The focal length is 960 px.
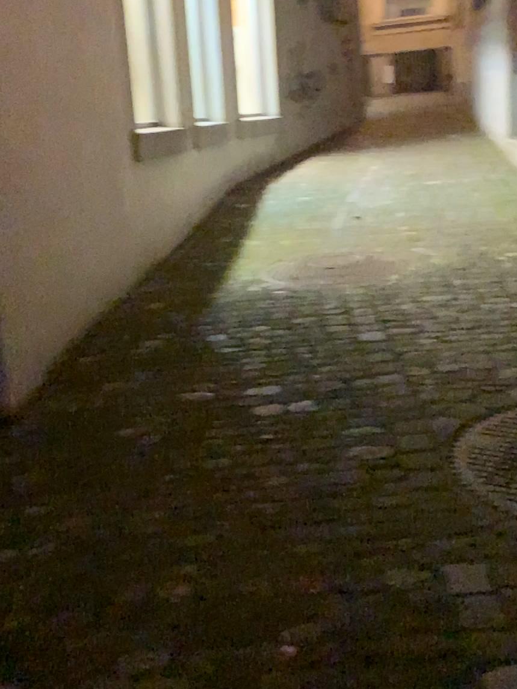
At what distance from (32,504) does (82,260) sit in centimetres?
155

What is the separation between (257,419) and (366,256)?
1.95 meters

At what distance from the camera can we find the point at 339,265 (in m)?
4.56

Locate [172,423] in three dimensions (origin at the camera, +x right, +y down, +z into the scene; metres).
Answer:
(-0.27, 0.24, 2.97)

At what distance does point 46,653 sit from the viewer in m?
1.96

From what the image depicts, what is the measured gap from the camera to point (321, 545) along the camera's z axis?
87.9 inches

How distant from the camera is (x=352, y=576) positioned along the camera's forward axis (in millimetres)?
2105

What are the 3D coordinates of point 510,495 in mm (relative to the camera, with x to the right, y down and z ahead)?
(613, 367, 2371)

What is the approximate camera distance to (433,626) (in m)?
1.92

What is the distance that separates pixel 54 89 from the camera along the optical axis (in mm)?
3632

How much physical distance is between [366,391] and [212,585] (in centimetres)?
107

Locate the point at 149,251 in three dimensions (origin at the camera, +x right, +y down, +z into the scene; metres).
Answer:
(-0.56, -0.48, 4.92)

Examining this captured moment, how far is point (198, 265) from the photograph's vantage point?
15.9 ft

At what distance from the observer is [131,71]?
4.70m

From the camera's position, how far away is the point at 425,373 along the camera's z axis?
3.12 meters
